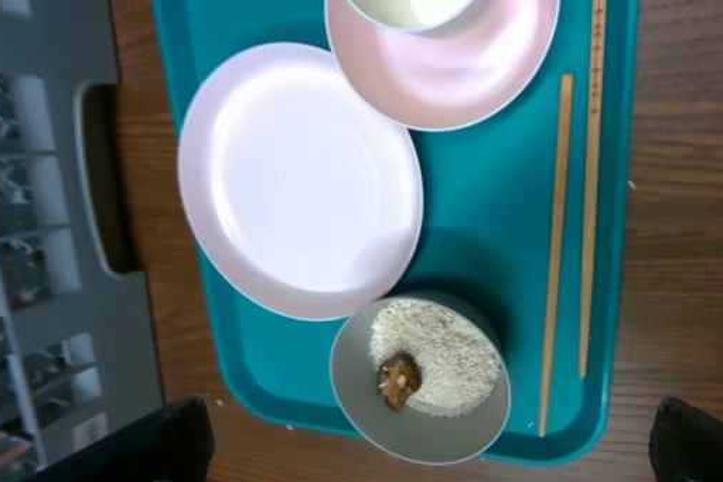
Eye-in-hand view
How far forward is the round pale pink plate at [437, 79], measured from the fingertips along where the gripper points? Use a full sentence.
In the gripper's forward direction, the gap from the tips to the round pale pink plate at [437, 79] measures 0.218 meters.
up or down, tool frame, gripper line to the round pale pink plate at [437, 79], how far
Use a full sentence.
To line the gripper up with the round pale pink plate at [437, 79] in its own frame, it must move 0.051 meters up.
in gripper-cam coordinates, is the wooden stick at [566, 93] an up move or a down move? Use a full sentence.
To point straight at the wooden stick at [566, 93], the robot's hand shifts in its camera picture up.
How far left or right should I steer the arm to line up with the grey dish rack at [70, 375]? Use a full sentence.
I need to move sideways to line up with the grey dish rack at [70, 375], and the move is 0.279 meters to the left.
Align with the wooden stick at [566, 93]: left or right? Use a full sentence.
From the hand's current position, the wooden stick at [566, 93] is to the right.
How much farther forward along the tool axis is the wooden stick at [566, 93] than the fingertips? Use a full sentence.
Ignoring sideways offset, the wooden stick at [566, 93] is ahead of the fingertips along the approach axis by 0.201 meters.
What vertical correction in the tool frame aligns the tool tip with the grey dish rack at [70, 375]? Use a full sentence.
The gripper's vertical error to the grey dish rack at [70, 375], expressed in its own frame, is 0.161 meters down.
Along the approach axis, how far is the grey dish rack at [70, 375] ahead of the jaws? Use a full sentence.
Only counting the approach direction, the grey dish rack at [70, 375] is forward of the fingertip plane by 0.206 meters.
